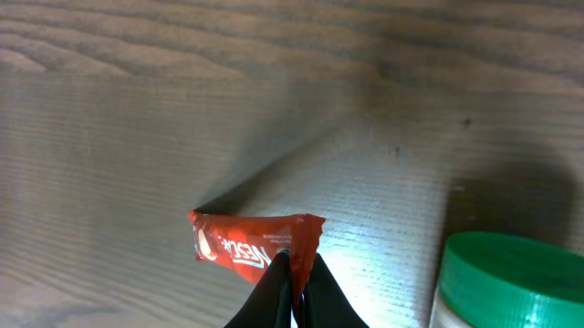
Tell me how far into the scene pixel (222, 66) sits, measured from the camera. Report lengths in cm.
about 18.4 centimeters
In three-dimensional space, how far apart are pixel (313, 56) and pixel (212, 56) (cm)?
about 6.4 centimeters
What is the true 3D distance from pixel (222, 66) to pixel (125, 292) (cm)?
about 18.8 centimeters
